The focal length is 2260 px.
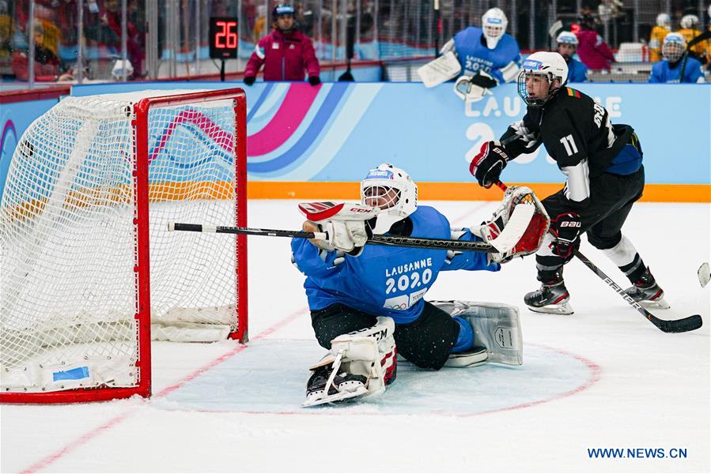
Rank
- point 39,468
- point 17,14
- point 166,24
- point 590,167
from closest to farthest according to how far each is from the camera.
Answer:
point 39,468, point 590,167, point 17,14, point 166,24

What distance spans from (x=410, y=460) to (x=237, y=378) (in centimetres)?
182

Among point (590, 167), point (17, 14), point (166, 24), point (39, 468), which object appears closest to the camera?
point (39, 468)

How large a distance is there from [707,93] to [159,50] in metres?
5.04

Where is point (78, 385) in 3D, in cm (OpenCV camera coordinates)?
(-86, 46, 701)

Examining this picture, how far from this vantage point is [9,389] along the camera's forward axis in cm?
707

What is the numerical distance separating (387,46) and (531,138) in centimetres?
1960

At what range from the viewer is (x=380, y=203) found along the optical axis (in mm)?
6961

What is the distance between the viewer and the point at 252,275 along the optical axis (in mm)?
11703

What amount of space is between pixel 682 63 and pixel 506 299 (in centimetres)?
776

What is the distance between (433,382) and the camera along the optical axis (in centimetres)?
742

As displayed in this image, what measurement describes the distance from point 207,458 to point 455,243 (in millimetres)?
1542

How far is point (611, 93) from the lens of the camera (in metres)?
16.5

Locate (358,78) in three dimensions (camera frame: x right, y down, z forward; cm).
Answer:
(4, -196, 2795)

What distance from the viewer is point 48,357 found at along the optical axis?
7.65m

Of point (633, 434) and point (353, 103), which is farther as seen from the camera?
point (353, 103)

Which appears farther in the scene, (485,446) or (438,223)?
(438,223)

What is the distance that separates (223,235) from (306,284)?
61.0 inches

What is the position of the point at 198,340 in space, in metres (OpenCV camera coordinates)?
(-0.60, 0.40, 8.68)

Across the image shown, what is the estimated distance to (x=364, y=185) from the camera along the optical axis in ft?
22.8

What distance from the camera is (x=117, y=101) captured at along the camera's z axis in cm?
711

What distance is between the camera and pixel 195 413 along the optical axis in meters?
6.73

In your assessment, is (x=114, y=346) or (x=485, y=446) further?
(x=114, y=346)
